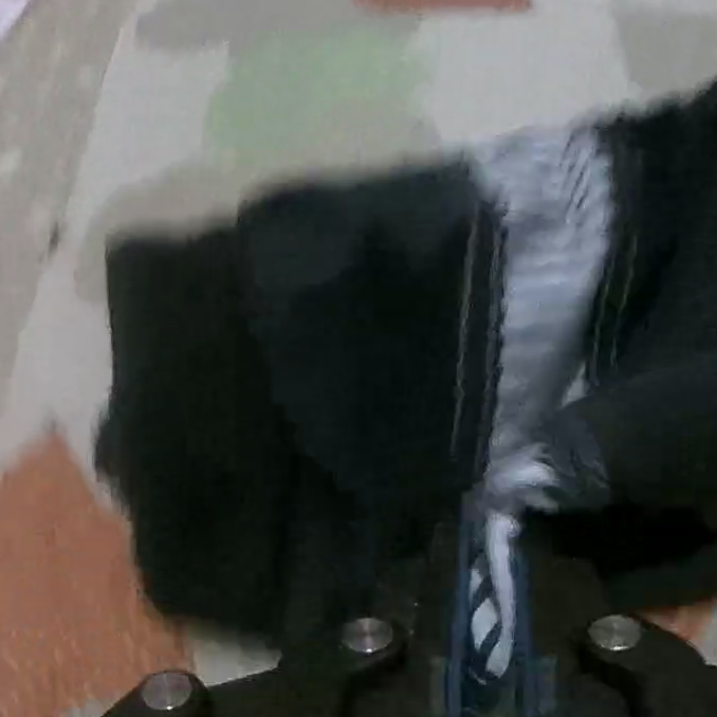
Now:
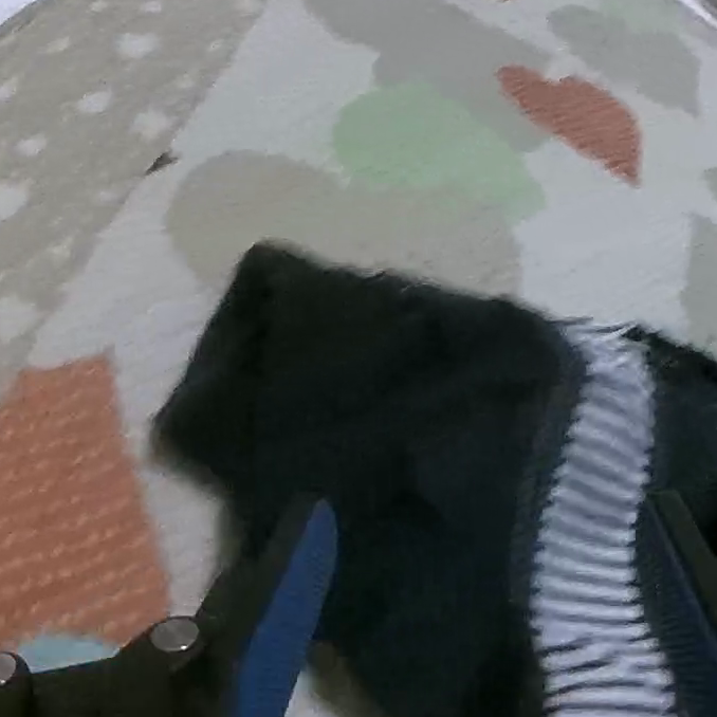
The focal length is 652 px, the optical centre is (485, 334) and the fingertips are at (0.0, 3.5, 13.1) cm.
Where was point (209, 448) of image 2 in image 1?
[151, 457]
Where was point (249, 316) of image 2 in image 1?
[145, 320]
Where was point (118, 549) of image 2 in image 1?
[114, 594]
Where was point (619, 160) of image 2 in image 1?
out of view
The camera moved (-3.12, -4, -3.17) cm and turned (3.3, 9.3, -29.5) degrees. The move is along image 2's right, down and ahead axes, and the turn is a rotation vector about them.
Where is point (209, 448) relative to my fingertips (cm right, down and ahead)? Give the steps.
In image 1: (151, 457)
Lens distortion: significant, but it mostly cancels in the depth
Corrected for the turn = (151, 457) rotated by (-3.3, -9.3, 29.5) degrees = (-24, 279)
Disparity in x = -24 - 209 = -233 px
Pixels from centre = -24 - 485 = -509 px
Depth = (focal length * move right - pixels from centre * move ahead) / disparity = (652 * (-3.12) - (-509) * (-3.17)) / (-233) = (-2034.24 - 1613.53) / (-233) = -3647.77 / (-233) = 15.7 cm
Right of the camera ~ -7.1 cm
Down from the camera ~ 3.0 cm
Offset = (right, down, depth) - fingertips = (-7.1, 3.0, 15.7) - (0.0, 3.5, 13.1) = (-7.1, -0.5, 2.6) cm
Between the fingers? no
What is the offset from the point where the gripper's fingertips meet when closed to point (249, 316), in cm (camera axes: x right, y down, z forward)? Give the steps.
In image 1: (145, 320)
Lens distortion: too large to triangulate
Estimated depth ~ 16.3 cm
Right of the camera ~ -6.2 cm
Down from the camera ~ -0.5 cm
Offset = (right, down, depth) - fingertips = (-6.2, -0.5, 16.3) - (0.0, 3.5, 13.1) = (-6.2, -4.0, 3.2) cm
Between the fingers? no
